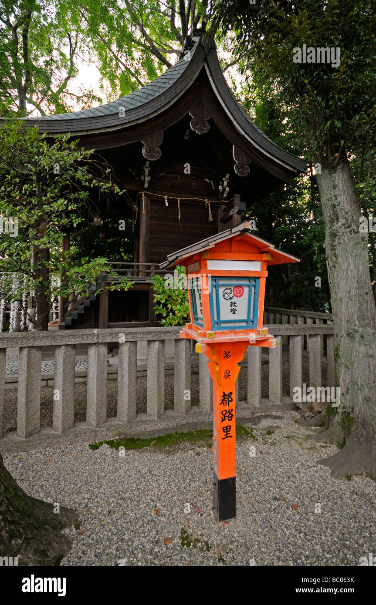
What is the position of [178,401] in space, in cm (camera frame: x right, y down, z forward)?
(-13, 138, 340)

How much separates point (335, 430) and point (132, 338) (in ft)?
9.14

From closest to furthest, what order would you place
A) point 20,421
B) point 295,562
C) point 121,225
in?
1. point 295,562
2. point 20,421
3. point 121,225

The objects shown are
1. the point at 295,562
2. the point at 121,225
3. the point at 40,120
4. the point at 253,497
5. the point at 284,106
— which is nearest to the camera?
the point at 295,562

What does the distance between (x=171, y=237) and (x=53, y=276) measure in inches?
162

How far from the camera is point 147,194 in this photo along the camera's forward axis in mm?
6762

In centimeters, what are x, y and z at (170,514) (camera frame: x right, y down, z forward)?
(-15, 177, 204)

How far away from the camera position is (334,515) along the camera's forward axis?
2061 millimetres

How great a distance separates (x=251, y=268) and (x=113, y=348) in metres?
5.36

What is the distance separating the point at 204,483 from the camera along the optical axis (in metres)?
2.38

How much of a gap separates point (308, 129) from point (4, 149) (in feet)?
12.7

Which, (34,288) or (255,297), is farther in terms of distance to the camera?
(34,288)

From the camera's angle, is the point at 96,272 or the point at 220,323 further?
the point at 96,272

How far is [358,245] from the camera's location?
2996 millimetres

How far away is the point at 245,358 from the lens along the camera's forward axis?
17.6 ft

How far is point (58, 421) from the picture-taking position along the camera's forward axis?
2.97 meters

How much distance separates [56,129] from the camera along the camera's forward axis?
4621 mm

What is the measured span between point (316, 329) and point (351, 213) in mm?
1788

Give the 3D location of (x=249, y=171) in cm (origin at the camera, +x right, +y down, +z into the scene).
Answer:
(156, -334, 624)

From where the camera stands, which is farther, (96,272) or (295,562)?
(96,272)

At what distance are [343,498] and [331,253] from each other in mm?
2626

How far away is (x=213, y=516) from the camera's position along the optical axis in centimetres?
203

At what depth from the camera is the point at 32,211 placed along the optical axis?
3008mm
